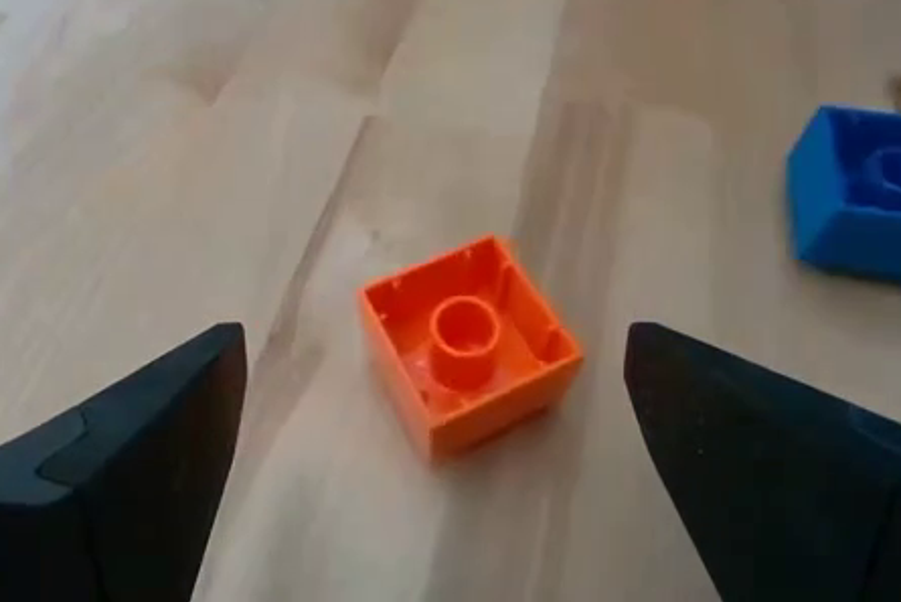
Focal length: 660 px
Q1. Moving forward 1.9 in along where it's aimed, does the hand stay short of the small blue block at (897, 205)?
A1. No.

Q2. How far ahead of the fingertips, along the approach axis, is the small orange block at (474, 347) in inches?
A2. 0.6 in.

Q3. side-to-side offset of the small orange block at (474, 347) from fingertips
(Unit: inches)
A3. Right by 0.4 in.

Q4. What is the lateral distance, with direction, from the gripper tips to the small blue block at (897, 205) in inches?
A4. Right by 4.0 in.

